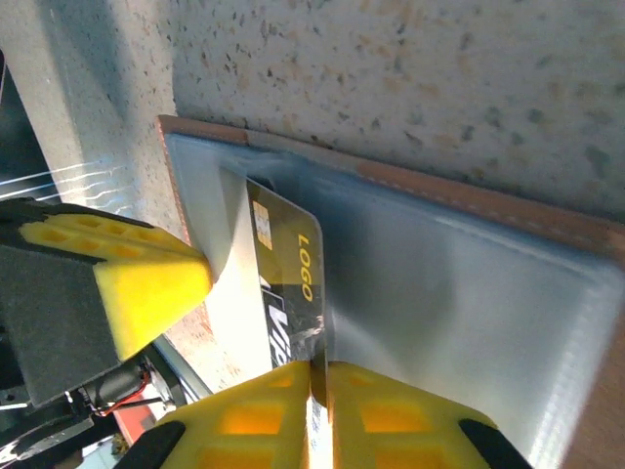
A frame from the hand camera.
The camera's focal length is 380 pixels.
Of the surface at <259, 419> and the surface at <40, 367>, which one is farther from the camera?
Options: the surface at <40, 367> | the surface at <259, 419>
the surface at <40, 367>
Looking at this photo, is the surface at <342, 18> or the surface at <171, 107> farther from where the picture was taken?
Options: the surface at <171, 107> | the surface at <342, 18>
the surface at <171, 107>
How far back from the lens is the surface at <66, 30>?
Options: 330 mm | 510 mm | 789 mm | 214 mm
214 mm
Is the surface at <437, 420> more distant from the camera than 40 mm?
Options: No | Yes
Yes
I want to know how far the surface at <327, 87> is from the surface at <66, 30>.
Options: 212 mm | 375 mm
212 mm
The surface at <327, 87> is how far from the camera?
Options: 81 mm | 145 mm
81 mm
